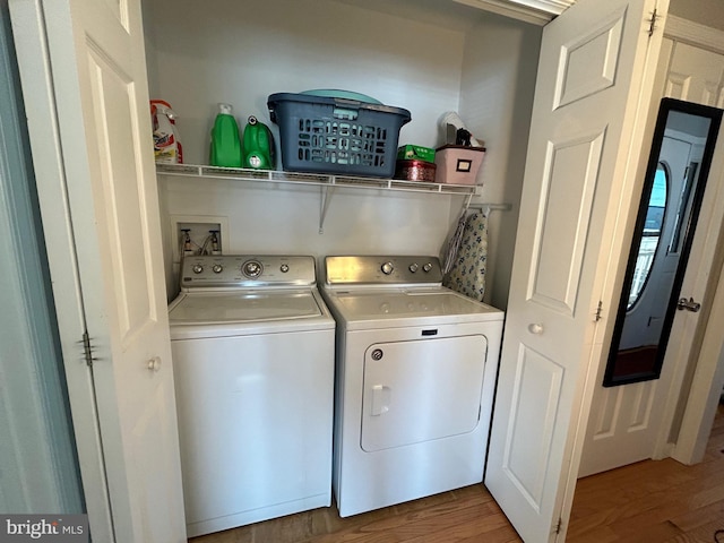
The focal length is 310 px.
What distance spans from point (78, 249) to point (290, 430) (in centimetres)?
112

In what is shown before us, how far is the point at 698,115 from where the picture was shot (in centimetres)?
152

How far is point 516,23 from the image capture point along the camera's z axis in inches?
66.0

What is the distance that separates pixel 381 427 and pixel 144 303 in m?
1.12

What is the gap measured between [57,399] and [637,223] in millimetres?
2280

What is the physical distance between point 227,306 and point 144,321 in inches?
25.3

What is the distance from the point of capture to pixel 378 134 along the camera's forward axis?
1550 mm

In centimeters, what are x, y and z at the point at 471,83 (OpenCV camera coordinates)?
(70, -121, 201)

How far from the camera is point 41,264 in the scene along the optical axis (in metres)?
0.65

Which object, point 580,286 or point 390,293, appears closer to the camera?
point 580,286

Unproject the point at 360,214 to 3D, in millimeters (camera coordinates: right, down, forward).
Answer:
(-11, -378, 2066)

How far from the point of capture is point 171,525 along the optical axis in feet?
3.50

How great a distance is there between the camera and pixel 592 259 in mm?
1088

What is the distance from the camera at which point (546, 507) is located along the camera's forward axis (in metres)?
1.28

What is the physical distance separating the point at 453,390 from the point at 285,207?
140 centimetres

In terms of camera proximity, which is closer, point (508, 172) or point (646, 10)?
point (646, 10)

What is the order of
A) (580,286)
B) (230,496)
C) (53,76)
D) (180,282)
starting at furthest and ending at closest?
(180,282) → (230,496) → (580,286) → (53,76)

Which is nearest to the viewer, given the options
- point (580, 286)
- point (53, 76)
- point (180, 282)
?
point (53, 76)

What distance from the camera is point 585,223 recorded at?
44.1 inches

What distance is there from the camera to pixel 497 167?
1817 millimetres

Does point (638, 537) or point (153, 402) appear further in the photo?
point (638, 537)

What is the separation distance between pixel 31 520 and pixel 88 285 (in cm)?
53

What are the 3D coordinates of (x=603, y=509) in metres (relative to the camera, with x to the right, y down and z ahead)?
(1.25, 1.24, 1.62)
